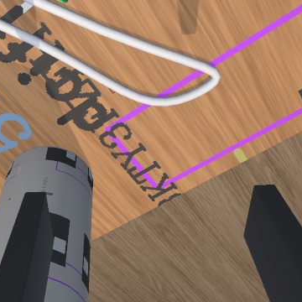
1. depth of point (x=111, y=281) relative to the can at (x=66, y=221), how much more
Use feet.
How much farther point (x=111, y=281) is than the can at (x=66, y=221) from the camera: 4.9ft.
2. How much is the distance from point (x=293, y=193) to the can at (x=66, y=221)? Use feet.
Between point (x=293, y=193) and the can at (x=66, y=221), the distance is 4.6ft.
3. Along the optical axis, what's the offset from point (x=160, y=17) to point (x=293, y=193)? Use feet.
Subtracting the depth of point (x=160, y=17) from that of point (x=293, y=193) gives 4.2ft.
